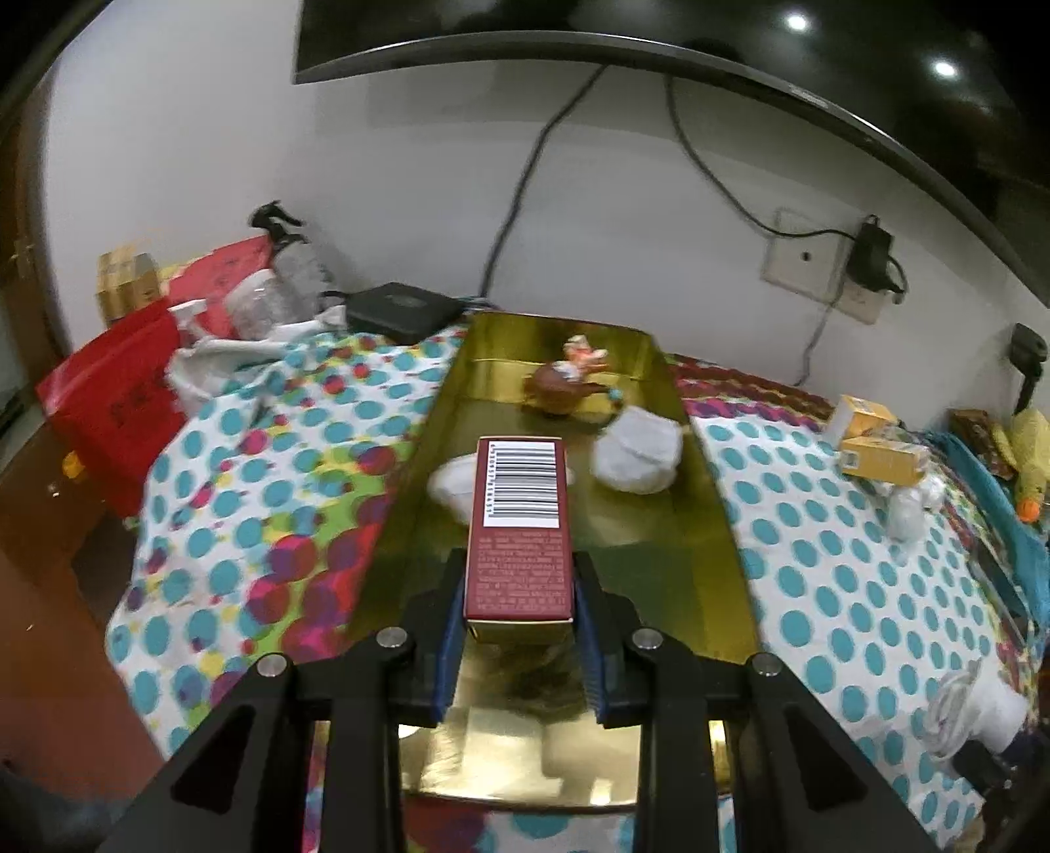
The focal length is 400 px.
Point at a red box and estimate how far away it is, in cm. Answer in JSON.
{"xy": [519, 552], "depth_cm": 10.8}
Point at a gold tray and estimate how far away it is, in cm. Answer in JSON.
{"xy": [519, 739], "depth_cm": 13.9}
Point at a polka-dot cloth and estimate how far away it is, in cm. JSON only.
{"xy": [844, 623], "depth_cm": 17.8}
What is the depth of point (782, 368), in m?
0.409
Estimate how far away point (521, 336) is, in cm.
34.9
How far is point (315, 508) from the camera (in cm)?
22.6
